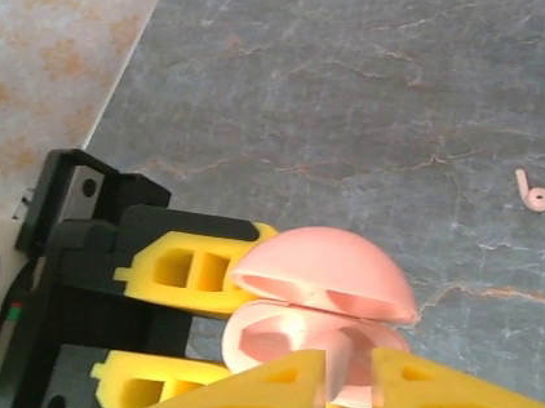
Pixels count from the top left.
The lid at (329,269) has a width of two centimetres.
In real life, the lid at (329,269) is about four centimetres long.
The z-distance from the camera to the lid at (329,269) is twelve centimetres.
